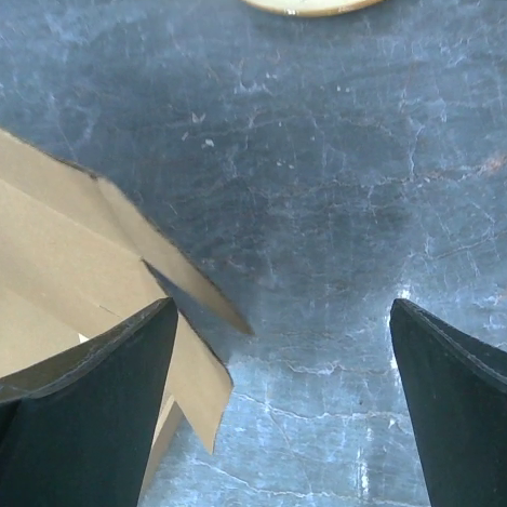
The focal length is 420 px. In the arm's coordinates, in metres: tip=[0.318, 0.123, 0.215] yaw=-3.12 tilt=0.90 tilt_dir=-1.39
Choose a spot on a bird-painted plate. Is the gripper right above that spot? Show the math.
Bird-painted plate: pixel (301, 3)
Going straight down, the gripper lands at: (331, 278)
Error right in the picture ≈ -0.019 m
Error up in the picture ≈ 0.214 m
Picture right, in the arm's axes = (cos(yaw), sin(yaw)) = (cos(-3.12), sin(-3.12)) = (-1.000, -0.022)
Picture up, in the arm's axes = (-sin(yaw), cos(yaw)) = (0.022, -1.000)
Move = error right * picture right + error up * picture up = -0.019 * (-1.000, -0.022) + 0.214 * (0.022, -1.000) = (0.024, -0.214) m
Target = tip + move = (0.318, 0.123) + (0.024, -0.214) = (0.342, -0.091) m
Distance to move = sqrt(0.024^2 + (-0.214)^2) = 0.215 m
Lined up (within 0.02 m)? 0.215 >= 0.02, so no
